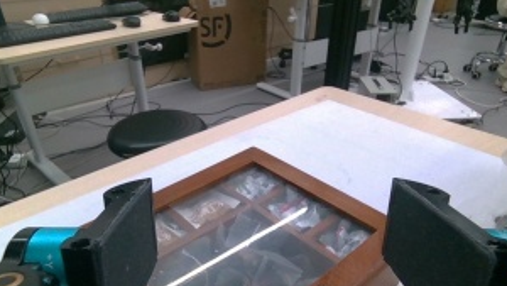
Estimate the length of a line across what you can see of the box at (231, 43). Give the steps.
Real size ≈ 53.3 cm
Endpoints: (190, 43), (264, 43)
Size in pixels = 264 − 190 = 74 px
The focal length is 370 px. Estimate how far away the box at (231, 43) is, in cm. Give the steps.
Depth = focal length × real size ÷ size in pixels = 370 × 53.3 ÷ 74 = 266.5 cm
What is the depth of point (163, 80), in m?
2.76
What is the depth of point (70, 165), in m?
1.85
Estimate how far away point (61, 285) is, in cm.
7.9
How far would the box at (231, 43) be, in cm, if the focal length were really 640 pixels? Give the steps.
Depth = focal length × real size ÷ size in pixels = 640 × 53.3 ÷ 74 = 461.0 cm
